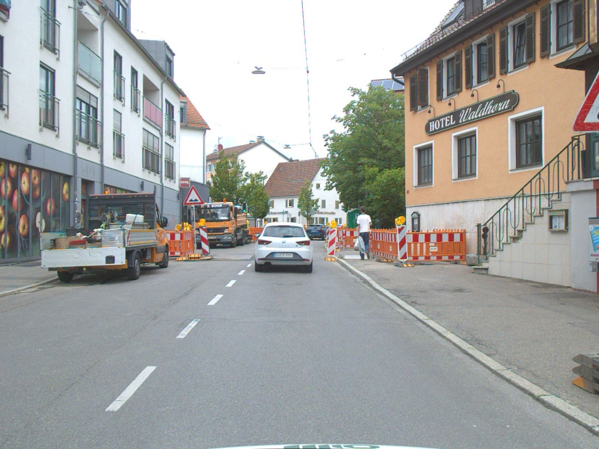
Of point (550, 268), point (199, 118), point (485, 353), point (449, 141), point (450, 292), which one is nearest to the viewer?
point (485, 353)

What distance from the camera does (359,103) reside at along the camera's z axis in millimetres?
37490

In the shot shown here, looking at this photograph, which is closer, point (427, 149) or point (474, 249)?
point (474, 249)

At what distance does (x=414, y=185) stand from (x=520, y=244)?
8758 millimetres

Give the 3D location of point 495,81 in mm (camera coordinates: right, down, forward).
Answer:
(6091, -4243, 18766)

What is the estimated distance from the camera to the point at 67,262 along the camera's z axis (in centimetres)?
1471

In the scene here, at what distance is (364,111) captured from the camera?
3554 centimetres

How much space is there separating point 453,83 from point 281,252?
9.32 meters

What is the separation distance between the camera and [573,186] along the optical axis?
13.0 metres

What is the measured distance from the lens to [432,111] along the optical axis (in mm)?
22316

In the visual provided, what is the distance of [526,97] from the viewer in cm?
1715

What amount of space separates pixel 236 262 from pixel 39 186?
7.41m

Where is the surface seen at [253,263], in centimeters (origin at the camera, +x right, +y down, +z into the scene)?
(-163, 132, 2140)

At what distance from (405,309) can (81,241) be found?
8.33 m

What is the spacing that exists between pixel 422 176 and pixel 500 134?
525 cm

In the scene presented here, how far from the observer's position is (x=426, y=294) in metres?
12.4

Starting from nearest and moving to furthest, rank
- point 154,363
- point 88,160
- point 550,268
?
point 154,363, point 550,268, point 88,160

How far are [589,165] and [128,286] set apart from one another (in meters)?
10.6

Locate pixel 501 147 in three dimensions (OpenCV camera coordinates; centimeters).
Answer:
(616, -224, 1846)

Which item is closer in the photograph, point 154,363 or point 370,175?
point 154,363

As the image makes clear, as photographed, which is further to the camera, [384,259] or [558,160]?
[384,259]

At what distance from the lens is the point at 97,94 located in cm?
2710

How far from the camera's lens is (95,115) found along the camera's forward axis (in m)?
27.1
